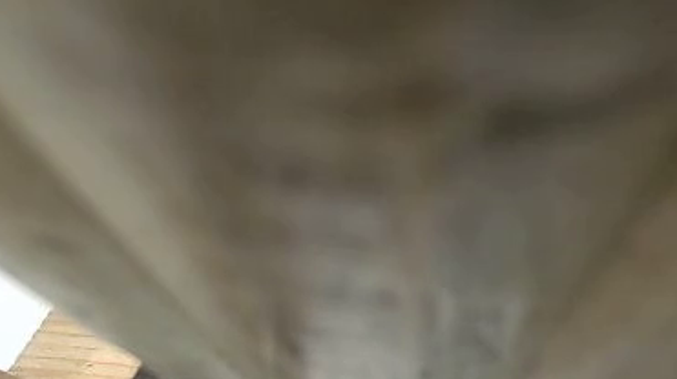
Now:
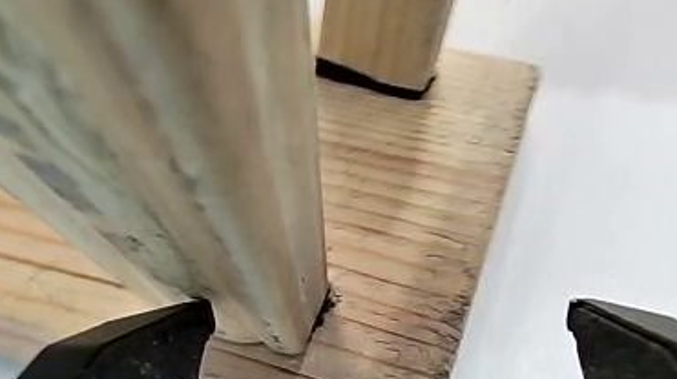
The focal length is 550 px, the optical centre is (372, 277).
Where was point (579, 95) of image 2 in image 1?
hidden
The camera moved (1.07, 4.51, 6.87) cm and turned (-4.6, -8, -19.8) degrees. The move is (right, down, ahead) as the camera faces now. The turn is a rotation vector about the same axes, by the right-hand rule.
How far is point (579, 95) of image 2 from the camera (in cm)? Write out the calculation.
In image 1: hidden, so can't triangulate
Estimated depth ≈ 21.1 cm
